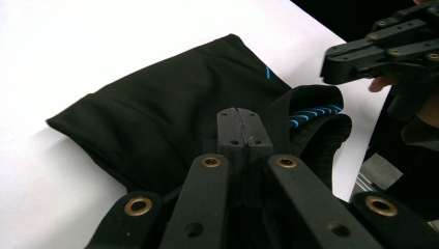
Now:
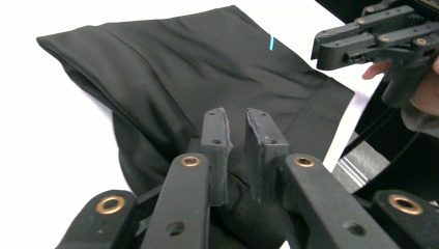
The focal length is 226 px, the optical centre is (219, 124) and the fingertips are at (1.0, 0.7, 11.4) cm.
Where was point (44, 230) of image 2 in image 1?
out of view
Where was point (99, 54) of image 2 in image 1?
[102, 123]
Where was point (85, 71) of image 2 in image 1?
[91, 144]
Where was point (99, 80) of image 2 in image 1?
[105, 151]
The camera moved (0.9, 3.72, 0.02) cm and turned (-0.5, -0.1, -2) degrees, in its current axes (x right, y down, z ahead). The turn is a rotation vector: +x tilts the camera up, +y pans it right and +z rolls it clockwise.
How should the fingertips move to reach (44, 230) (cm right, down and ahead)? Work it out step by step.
Match in image 1: out of view, so can't triangulate
Estimated depth ≈ 10.2 cm
Right of the camera = (x - centre x) * depth / focal length = (44 - 219) * 10.2 / 226 = -7.9 cm
Down from the camera = (y - centre y) * depth / focal length = (230 - 124) * 10.2 / 226 = 4.8 cm
Offset = (right, down, depth) - fingertips = (-7.9, 4.8, 10.2) - (1.0, 0.7, 11.4) = (-8.9, 4.1, -1.2) cm
Between the fingers? no
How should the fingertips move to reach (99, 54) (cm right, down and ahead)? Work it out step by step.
Match in image 1: (102, 123)
Lens distortion: small
Corrected for the turn = (102, 123) rotated by (0.5, 0.1, 2) degrees = (103, 117)
Shift in y = 117 - 54 = 63 px
Pixels from centre = 117 - 124 = -7 px
Depth = (focal length * move down - pixels from centre * move ahead) / shift = (226 * 3.72 - (-7) * 0.02) / 63 = (840.72 - (-0.14)) / 63 = 840.86 / 63 = 13.3 cm
Right of the camera = (x - centre x) * depth / focal length = (99 - 219) * 13.3 / 226 = -7.1 cm
Down from the camera = (y - centre y) * depth / focal length = (54 - 124) * 13.3 / 226 = -4.1 cm
Offset = (right, down, depth) - fingertips = (-7.1, -4.1, 13.3) - (1.0, 0.7, 11.4) = (-8.1, -4.8, 1.9) cm
Between the fingers? no
